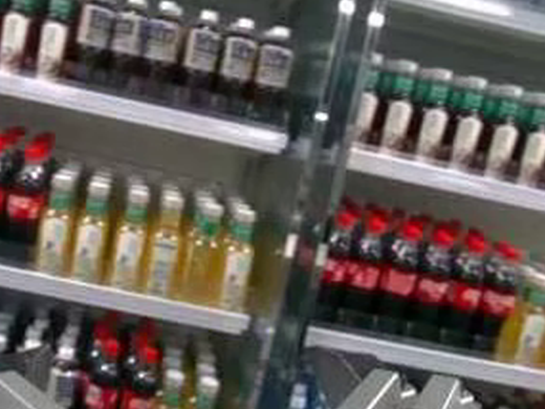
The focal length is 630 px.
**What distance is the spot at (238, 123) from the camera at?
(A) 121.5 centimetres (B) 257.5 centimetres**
A

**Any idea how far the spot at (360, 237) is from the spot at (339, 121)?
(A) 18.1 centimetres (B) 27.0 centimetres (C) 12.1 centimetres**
B

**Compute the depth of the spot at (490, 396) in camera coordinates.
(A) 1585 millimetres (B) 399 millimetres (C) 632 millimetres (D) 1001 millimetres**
A

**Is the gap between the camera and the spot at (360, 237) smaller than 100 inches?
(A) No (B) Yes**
B

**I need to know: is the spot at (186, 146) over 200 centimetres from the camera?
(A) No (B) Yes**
A

